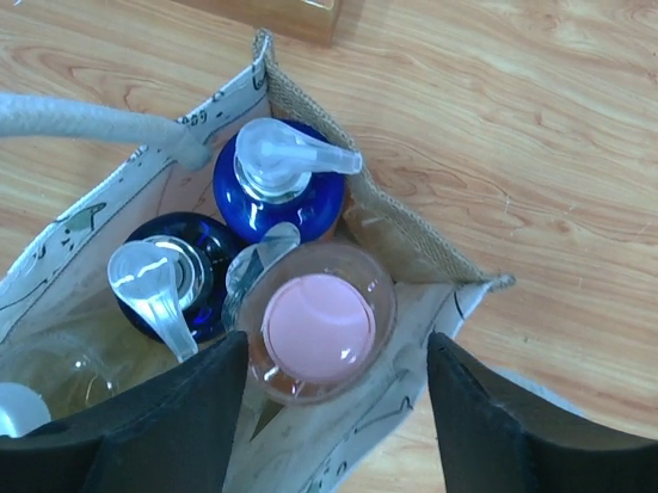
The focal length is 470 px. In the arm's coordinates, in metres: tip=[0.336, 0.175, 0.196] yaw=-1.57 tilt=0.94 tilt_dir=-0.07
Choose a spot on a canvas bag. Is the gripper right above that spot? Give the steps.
Canvas bag: pixel (313, 447)
Where the gripper would land: (335, 344)
Gap right in the image ≈ -0.006 m
Gap up in the image ≈ -0.050 m
Image right, in the arm's axes = (cos(yaw), sin(yaw)) = (cos(-1.57), sin(-1.57)) = (0.001, -1.000)
Image up, in the arm's axes = (-sin(yaw), cos(yaw)) = (1.000, 0.001)
Move = gap right * image right + gap up * image up = -0.006 * (0.001, -1.000) + (-0.050) * (1.000, 0.001) = (-0.050, 0.006) m
Goal = tip + move = (0.336, 0.175) + (-0.050, 0.006) = (0.286, 0.181) m
Distance to move = sqrt((-0.050)^2 + 0.006^2) = 0.050 m
Lined up (within 0.02 m)? 0.050 >= 0.02, so no
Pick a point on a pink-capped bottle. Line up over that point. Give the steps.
Pink-capped bottle: pixel (318, 315)
Where the gripper would land: (335, 344)
Gap right in the image ≈ -0.006 m
Gap up in the image ≈ 0.009 m
Image right, in the arm's axes = (cos(yaw), sin(yaw)) = (cos(-1.57), sin(-1.57)) = (0.001, -1.000)
Image up, in the arm's axes = (-sin(yaw), cos(yaw)) = (1.000, 0.001)
Move = gap right * image right + gap up * image up = -0.006 * (0.001, -1.000) + 0.009 * (1.000, 0.001) = (0.009, 0.006) m
Goal = tip + move = (0.336, 0.175) + (0.009, 0.006) = (0.345, 0.181) m
Distance to move = sqrt(0.009^2 + 0.006^2) = 0.011 m
Lined up before the move (within 0.02 m)? 0.011 < 0.02, so yes
